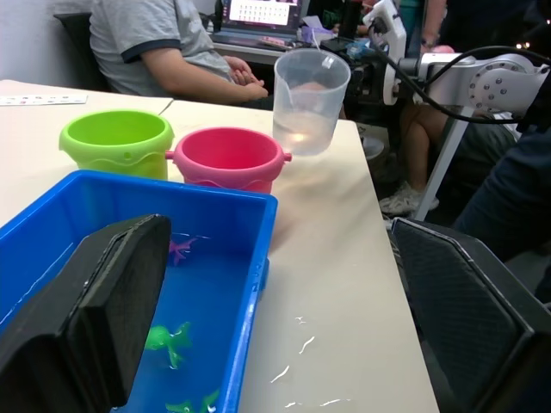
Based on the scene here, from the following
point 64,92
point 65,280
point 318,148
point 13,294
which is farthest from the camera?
point 64,92

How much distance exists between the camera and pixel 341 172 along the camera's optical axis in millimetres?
548

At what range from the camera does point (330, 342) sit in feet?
0.95

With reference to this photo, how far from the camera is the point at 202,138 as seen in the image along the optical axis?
398 millimetres

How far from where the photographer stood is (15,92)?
70.9 cm

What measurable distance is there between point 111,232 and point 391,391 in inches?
10.34

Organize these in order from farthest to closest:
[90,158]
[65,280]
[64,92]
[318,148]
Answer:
[64,92] > [318,148] > [90,158] > [65,280]

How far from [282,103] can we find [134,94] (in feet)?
2.48

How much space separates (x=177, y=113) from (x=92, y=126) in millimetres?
319

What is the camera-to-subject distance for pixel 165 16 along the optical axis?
36.20 inches

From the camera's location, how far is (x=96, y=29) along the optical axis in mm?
926

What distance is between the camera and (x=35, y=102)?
680mm

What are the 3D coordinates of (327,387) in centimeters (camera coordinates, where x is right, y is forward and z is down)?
(4.1, 25.6, 13.8)

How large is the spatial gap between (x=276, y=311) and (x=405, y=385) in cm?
11.9

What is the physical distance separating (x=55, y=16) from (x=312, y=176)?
2.653 ft

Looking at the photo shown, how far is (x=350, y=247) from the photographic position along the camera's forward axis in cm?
39.7

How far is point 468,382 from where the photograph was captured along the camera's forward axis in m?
0.07

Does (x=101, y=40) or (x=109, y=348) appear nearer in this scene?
(x=109, y=348)

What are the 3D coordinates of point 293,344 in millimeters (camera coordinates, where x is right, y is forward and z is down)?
(17, 283, 116)

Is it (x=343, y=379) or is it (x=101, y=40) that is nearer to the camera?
(x=343, y=379)

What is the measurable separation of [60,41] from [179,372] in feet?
3.26

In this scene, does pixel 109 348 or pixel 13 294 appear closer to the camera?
pixel 109 348

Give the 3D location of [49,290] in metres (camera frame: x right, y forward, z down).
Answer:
(-0.037, 0.057, 0.014)
